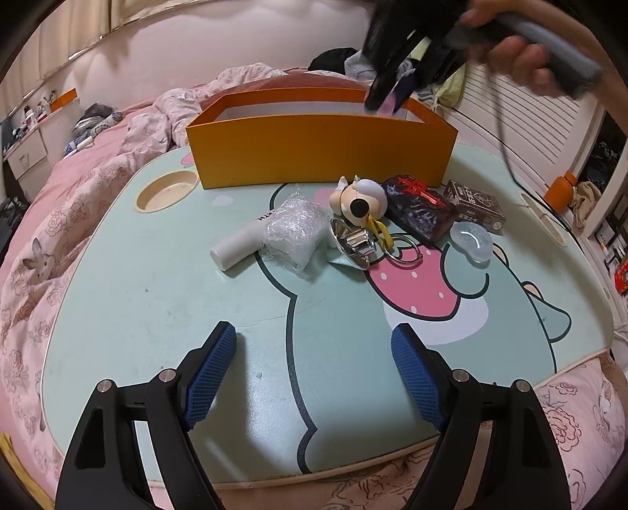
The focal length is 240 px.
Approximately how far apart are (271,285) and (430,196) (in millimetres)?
127

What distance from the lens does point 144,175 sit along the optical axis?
24.0 cm

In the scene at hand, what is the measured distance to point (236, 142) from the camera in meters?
0.17

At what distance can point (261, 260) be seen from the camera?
0.15 m

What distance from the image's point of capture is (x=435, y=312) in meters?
0.13

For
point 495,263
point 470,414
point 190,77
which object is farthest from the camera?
point 190,77

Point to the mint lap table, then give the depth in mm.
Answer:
[157,283], 139 mm

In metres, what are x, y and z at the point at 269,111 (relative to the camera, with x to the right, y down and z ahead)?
(-0.053, -0.187, 0.253)

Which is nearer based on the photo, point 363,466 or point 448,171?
point 363,466

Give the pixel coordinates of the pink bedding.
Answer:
[59,220]

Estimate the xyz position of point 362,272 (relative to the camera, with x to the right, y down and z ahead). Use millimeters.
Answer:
(31, 6, 147)

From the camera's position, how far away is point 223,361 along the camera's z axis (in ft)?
0.32

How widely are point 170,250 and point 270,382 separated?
120mm

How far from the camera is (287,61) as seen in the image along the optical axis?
0.93 metres

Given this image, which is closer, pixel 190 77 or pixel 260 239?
pixel 260 239

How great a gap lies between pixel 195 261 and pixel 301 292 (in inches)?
3.00

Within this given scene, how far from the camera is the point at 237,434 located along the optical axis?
8.7 centimetres

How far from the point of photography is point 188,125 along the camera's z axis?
160 mm

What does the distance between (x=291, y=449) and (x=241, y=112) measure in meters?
0.33
